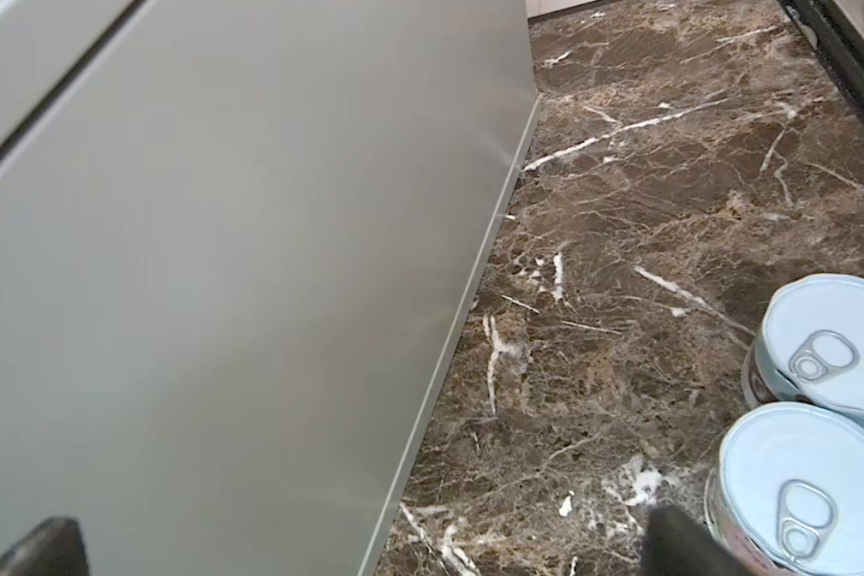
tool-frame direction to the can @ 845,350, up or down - Down.
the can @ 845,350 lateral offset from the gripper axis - Right: 25.1 centimetres.
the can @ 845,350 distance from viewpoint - 29.5 centimetres.
